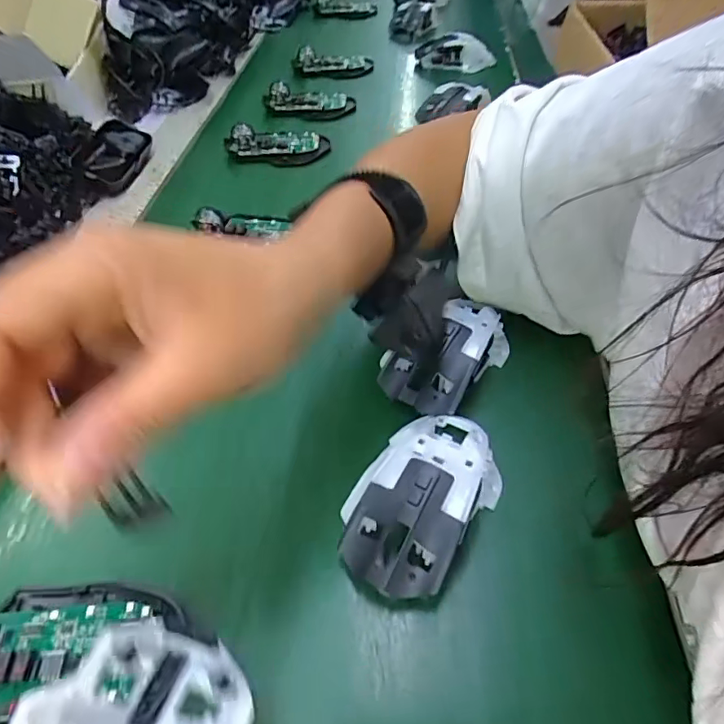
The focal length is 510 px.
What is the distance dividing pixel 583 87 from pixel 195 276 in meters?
0.238

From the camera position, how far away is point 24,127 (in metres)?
0.542

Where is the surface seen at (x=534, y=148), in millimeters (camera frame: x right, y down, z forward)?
(95, -118, 283)

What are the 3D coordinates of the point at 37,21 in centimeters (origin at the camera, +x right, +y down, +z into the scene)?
(-42.1, -44.1, 66.2)

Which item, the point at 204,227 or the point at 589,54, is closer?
the point at 204,227

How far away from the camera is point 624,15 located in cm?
71.6

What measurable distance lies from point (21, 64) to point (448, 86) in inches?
18.77

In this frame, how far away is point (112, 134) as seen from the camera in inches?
21.78

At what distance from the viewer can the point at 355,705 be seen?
0.907 ft

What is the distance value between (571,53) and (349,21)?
451 mm

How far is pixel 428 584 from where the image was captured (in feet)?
0.799

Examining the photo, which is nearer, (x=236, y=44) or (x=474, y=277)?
(x=474, y=277)

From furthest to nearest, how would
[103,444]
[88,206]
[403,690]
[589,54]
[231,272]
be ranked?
1. [589,54]
2. [88,206]
3. [403,690]
4. [231,272]
5. [103,444]

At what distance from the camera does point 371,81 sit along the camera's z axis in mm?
789

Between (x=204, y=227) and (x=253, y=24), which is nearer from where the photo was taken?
(x=204, y=227)

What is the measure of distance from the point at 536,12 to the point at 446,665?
1424 millimetres

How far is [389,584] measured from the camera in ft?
0.797

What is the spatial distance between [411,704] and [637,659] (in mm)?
123

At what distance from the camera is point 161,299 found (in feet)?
0.498

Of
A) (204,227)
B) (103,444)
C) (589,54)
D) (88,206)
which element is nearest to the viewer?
(103,444)

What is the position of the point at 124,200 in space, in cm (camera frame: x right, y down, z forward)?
(-24.2, -16.5, 52.1)

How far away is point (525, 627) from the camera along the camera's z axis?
292 millimetres

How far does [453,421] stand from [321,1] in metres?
1.062
